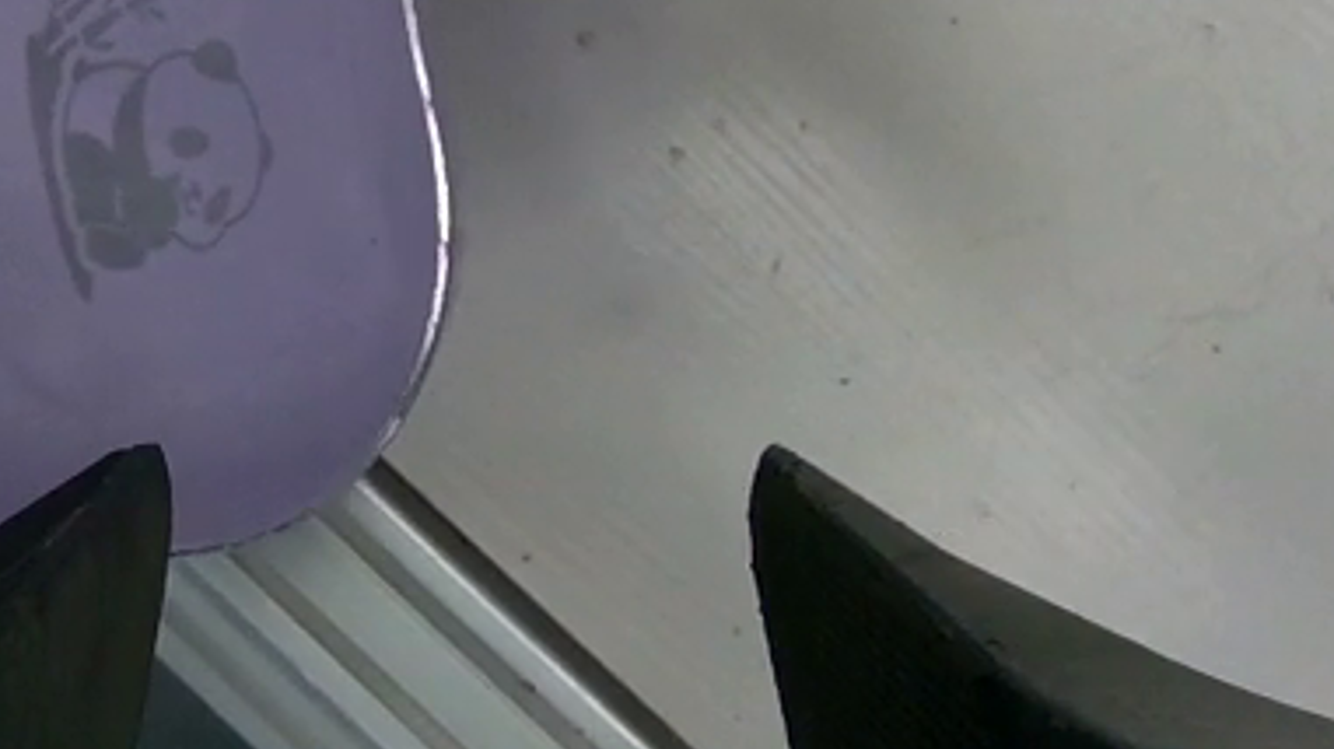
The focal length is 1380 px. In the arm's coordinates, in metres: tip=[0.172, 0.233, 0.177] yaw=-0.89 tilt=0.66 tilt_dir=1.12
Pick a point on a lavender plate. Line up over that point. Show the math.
Lavender plate: pixel (57, 36)
Going straight down, the gripper lands at: (698, 128)
Offset right in the picture ~ -0.089 m
Offset up in the picture ~ 0.031 m
Picture right, in the arm's axes = (cos(yaw), sin(yaw)) = (cos(-0.89), sin(-0.89)) = (0.629, -0.777)
Picture up, in the arm's axes = (-sin(yaw), cos(yaw)) = (0.777, 0.629)
Move = offset right * picture right + offset up * picture up = -0.089 * (0.629, -0.777) + 0.031 * (0.777, 0.629) = (-0.032, 0.089) m
Target = tip + move = (0.172, 0.233) + (-0.032, 0.089) = (0.140, 0.322) m
Distance to move = sqrt((-0.032)**2 + 0.089**2) = 0.095 m
Lined up before moving (within 0.02 m)? 0.095 >= 0.02, so no
